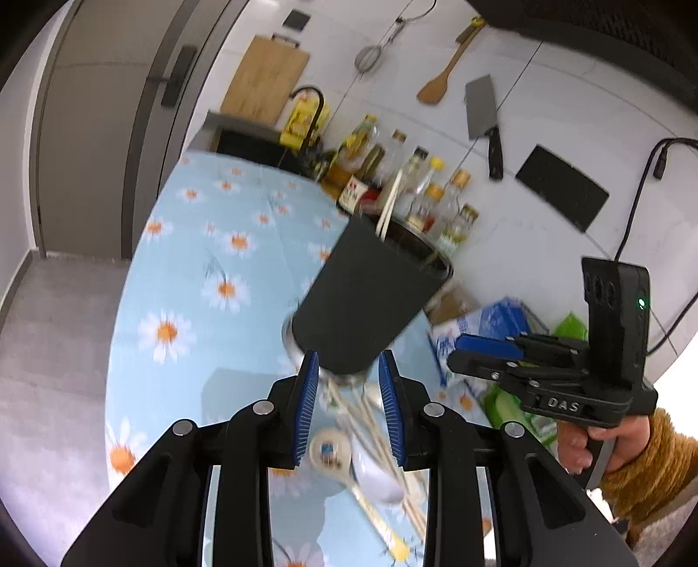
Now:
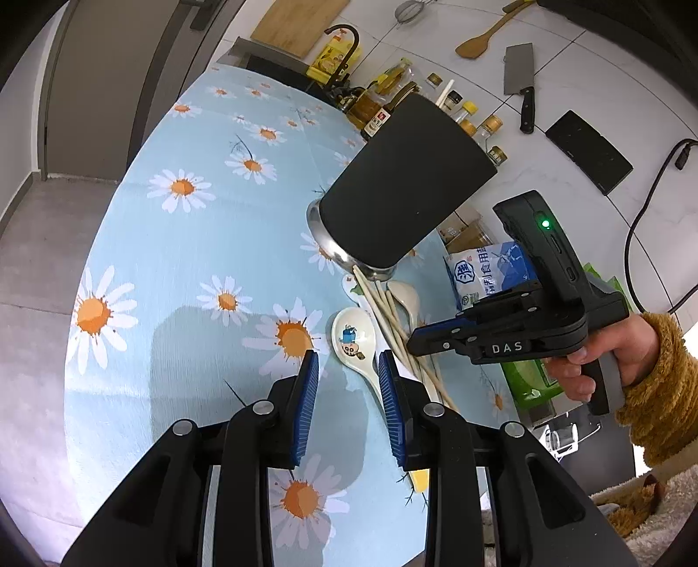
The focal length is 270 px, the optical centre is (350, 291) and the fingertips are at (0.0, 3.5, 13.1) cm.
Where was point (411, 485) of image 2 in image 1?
[392, 558]
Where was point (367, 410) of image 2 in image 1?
[347, 508]
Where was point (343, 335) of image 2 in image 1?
[321, 449]
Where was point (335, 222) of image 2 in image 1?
[308, 336]
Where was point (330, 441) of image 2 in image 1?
[316, 532]
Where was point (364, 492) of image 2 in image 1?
[350, 565]
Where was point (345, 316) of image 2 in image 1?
[321, 435]
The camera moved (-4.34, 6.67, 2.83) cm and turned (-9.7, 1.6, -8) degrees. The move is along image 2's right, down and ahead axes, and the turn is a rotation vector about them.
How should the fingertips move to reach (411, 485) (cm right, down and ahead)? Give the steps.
Match in image 1: (392, 558)
Lens distortion: too large to triangulate
Depth by eye ≈ 16.0 cm
Right of the camera ≈ 4.5 cm
Down from the camera ≈ 14.5 cm
Offset = (right, down, depth) - fingertips = (4.5, 14.5, 16.0) - (0.0, 3.5, 13.1) = (4.5, 11.0, 2.9) cm
Between the fingers? no
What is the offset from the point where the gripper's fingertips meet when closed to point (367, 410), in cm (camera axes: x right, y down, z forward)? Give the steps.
Match in image 1: (347, 508)
Lens distortion: too large to triangulate
Depth by eye ≈ 18.1 cm
Right of the camera ≈ 1.2 cm
Down from the camera ≈ 8.6 cm
Offset = (right, down, depth) - fingertips = (1.2, 8.6, 18.1) - (0.0, 3.5, 13.1) = (1.2, 5.1, 5.0) cm
Between the fingers? no
